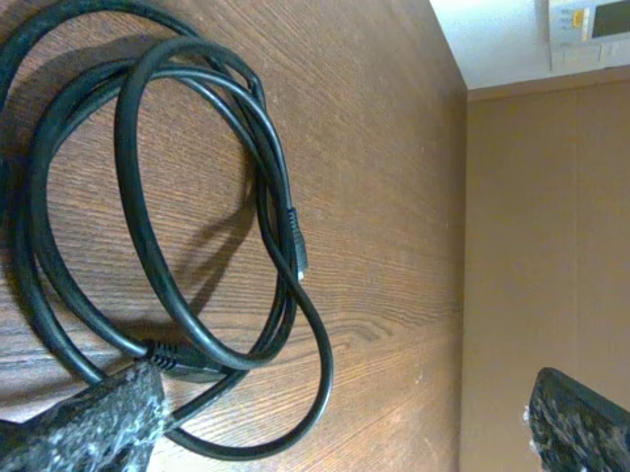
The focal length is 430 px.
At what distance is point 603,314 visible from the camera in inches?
24.30

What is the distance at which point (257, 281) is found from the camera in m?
0.236

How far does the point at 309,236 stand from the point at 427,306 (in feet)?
0.951

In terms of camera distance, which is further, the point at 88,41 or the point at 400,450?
the point at 400,450

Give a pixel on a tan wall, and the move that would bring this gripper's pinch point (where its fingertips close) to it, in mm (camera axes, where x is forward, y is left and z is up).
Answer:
(617,236), offset (524, -464, 33)

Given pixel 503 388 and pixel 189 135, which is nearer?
pixel 189 135

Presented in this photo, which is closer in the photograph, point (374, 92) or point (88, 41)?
point (88, 41)

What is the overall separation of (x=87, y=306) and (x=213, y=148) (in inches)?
3.78

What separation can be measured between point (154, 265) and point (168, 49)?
0.076m

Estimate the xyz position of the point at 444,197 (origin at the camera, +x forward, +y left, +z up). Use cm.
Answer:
(60.3, -18.8, 5.6)

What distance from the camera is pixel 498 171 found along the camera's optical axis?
28.85 inches

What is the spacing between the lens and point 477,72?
27.90 inches

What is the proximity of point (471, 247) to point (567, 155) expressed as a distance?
0.722 feet

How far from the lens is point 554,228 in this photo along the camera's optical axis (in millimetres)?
670

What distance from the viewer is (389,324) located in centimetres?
40.5

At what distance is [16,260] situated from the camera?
13.5cm

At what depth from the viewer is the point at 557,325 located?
65.1cm

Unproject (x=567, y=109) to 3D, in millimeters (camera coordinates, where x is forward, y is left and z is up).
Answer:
(681, -428, 215)

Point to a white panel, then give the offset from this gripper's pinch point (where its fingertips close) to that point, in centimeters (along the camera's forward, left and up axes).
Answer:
(597, 24), offset (44.5, -37.5, 32.2)
